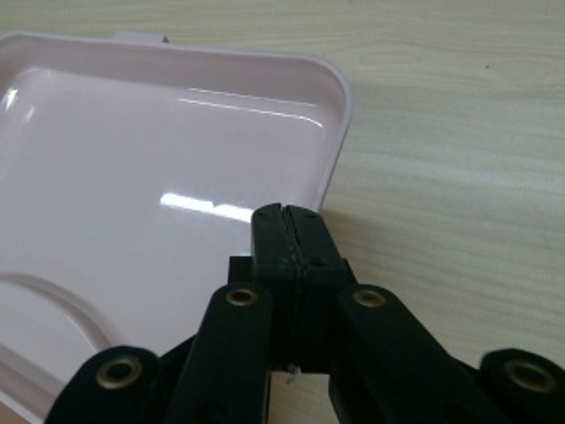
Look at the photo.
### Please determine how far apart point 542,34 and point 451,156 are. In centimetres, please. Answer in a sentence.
The real-world distance between point 542,34 and point 451,156 is approximately 8.6 cm.

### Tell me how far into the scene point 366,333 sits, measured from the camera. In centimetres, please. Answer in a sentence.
In this image, the depth of point 366,333 is roughly 6.4 cm.

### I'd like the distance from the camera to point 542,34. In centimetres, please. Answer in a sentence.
Measured from the camera, point 542,34 is 22.8 cm away.

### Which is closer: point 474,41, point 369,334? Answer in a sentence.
When point 474,41 and point 369,334 are compared by distance to the camera, the closer is point 369,334.

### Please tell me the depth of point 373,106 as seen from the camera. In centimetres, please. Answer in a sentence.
From the viewpoint of this photo, point 373,106 is 24.5 cm away.

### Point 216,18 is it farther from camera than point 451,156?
Yes

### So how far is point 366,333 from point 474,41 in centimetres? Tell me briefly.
Straight-line distance, point 366,333 to point 474,41: 23.5 cm.

